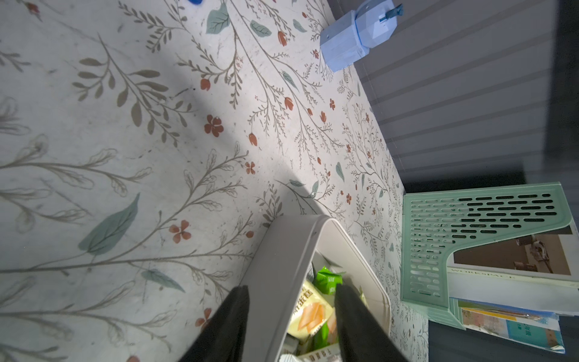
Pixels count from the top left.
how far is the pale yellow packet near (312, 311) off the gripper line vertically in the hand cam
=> Down: 0.089 m
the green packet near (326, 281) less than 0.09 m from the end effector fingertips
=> No
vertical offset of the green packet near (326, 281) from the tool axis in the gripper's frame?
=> Down: 0.102 m
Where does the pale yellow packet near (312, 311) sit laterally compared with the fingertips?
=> Right: 0.021 m
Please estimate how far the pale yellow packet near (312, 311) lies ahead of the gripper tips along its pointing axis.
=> ~0.049 m
